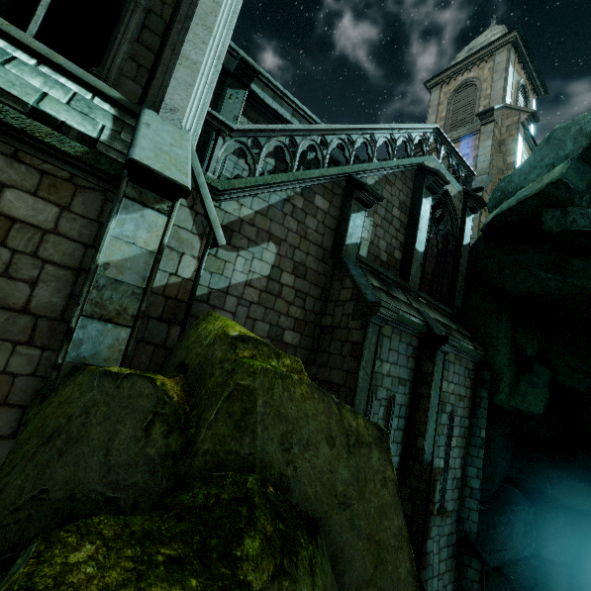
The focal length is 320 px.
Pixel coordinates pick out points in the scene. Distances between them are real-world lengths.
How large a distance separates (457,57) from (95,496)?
102ft

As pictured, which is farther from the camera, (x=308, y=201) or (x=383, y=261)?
(x=383, y=261)

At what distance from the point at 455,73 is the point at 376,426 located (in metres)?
26.6

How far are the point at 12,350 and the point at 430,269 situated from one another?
17.1 meters

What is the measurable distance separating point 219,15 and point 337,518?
7599mm

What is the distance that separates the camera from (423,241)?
10.8 metres

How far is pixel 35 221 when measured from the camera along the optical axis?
142 inches

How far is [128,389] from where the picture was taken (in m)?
2.90

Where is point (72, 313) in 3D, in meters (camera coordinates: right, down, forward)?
(-2.52, 0.20, 3.51)

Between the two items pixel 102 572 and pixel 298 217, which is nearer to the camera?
pixel 102 572

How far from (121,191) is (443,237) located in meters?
12.7

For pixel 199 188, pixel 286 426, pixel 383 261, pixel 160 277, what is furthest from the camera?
pixel 383 261

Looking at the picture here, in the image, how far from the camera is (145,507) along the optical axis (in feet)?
7.73

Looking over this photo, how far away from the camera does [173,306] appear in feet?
17.1

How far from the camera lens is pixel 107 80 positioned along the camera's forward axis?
4.72 metres

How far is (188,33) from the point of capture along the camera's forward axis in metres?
5.27

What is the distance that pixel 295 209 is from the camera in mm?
7896

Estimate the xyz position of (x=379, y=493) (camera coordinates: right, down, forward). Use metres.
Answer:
(0.79, 1.87, 2.97)

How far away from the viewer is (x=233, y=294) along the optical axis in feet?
22.0

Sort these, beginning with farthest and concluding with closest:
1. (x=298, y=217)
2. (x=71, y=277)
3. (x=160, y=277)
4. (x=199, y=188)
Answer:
(x=298, y=217)
(x=199, y=188)
(x=160, y=277)
(x=71, y=277)

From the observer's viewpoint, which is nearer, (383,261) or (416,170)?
(383,261)

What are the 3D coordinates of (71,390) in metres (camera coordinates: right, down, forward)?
(-2.30, 0.98, 3.18)

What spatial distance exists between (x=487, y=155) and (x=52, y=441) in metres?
21.2
